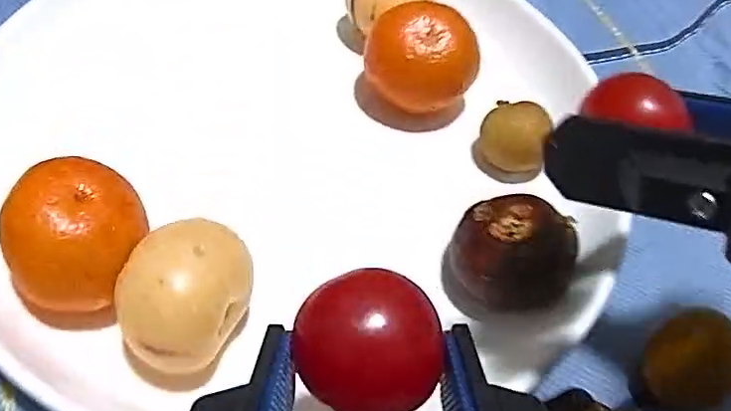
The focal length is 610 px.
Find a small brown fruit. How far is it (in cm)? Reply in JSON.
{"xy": [514, 135], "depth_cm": 22.1}
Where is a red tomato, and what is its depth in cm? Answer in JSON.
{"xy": [368, 364], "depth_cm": 10.5}
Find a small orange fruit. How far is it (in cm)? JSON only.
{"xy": [692, 356], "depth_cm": 17.2}
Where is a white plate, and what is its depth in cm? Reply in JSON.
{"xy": [196, 16], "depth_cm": 27.3}
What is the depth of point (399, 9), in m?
0.23
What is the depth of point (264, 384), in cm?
9.6
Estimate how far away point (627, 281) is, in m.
0.22
